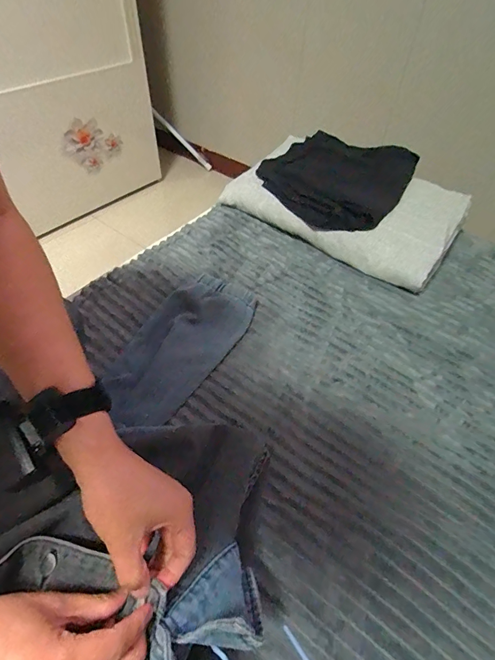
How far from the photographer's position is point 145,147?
1671 millimetres

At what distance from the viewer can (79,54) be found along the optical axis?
1226 millimetres

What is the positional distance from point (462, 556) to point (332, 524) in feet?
0.496

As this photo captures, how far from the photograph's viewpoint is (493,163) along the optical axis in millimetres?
749

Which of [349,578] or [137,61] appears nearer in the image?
[349,578]

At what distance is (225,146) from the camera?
1.847 m

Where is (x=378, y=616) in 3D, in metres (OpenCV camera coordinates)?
(0.135, 0.295, 0.378)

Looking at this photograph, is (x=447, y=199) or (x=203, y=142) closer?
(x=447, y=199)

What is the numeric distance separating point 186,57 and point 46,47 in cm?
73.6

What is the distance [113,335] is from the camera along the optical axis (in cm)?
60.5

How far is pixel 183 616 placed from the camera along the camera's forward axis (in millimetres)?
286

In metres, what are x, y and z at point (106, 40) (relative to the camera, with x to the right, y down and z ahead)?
(-0.493, -1.014, 1.287)

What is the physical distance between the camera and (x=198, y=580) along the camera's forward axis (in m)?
0.314

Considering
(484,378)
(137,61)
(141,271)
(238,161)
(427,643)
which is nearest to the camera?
(427,643)

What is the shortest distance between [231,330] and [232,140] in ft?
5.096

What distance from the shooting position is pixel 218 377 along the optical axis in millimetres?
568

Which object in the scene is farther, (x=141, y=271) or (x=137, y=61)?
(x=137, y=61)

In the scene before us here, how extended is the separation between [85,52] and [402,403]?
147.4 cm

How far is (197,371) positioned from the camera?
56.2 centimetres

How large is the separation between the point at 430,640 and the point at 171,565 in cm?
28.3

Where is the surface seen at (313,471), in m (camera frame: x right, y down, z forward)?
(0.086, 0.183, 0.476)

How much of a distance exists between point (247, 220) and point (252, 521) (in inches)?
23.52

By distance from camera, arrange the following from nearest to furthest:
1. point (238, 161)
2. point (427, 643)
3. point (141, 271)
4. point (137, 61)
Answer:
point (427, 643) → point (141, 271) → point (137, 61) → point (238, 161)
